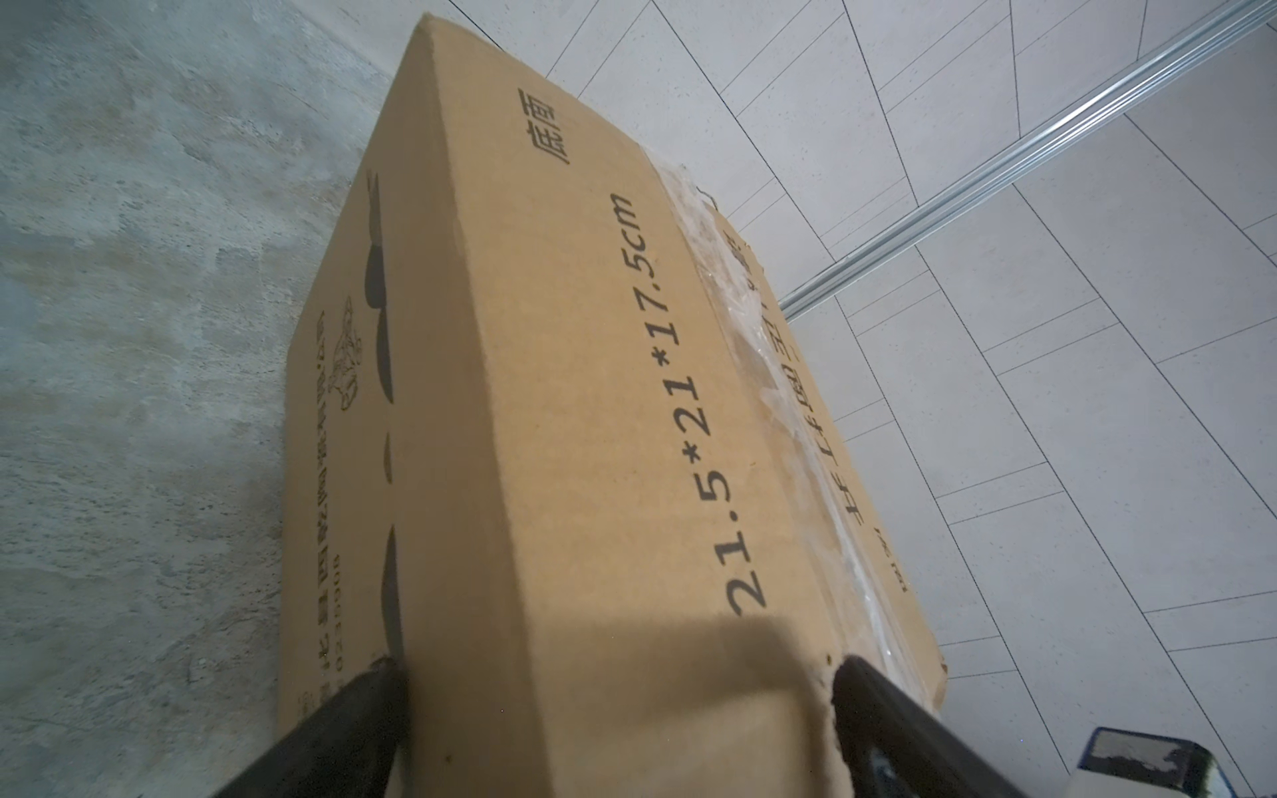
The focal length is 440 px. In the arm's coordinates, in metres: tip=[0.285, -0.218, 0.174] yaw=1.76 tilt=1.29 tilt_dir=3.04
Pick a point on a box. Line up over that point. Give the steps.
Box: at (582, 519)
Where the gripper would land: (613, 683)
Error right in the picture ≈ -0.028 m
Error up in the picture ≈ 0.017 m
Picture right, in the arm's axes = (cos(yaw), sin(yaw)) = (cos(1.76), sin(1.76)) = (-0.188, 0.982)
Picture up, in the arm's axes = (-sin(yaw), cos(yaw)) = (-0.982, -0.188)
Move = error right · picture right + error up · picture up = -0.028 · (-0.188, 0.982) + 0.017 · (-0.982, -0.188) = (-0.011, -0.031) m
Target = tip + move = (0.285, -0.218) + (-0.011, -0.031) = (0.274, -0.249) m
Distance to move = √((-0.011)² + (-0.031)²) = 0.033 m
Lined up before the move (within 0.02 m)? 0.033 ≥ 0.02, so no
